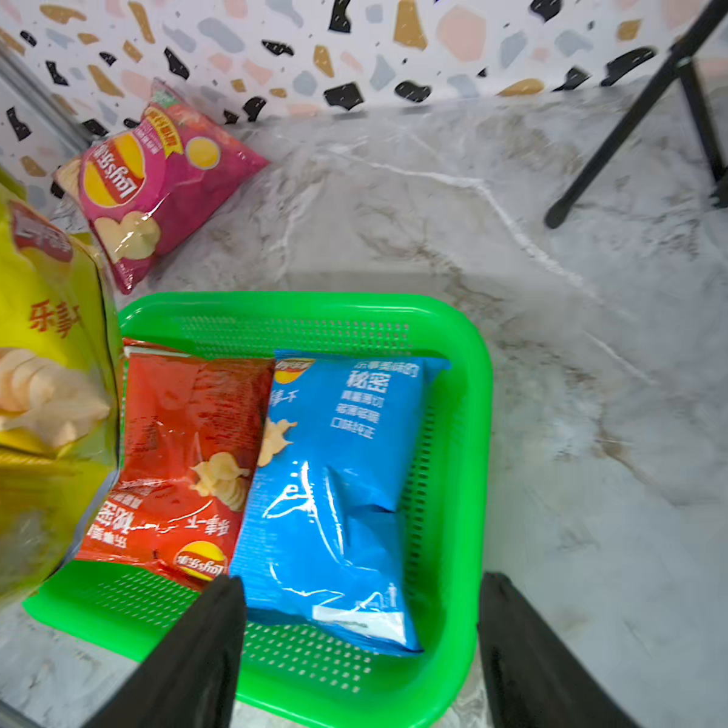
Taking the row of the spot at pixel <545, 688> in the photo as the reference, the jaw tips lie above it.
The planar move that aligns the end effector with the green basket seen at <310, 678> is 0.032 m left and 0.190 m down.
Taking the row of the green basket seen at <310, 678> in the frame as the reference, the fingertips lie above it.
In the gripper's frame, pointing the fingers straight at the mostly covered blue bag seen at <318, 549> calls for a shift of 0.031 m left and 0.150 m down.
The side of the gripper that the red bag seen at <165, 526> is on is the left.
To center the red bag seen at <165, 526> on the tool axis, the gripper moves 0.161 m left and 0.172 m down.
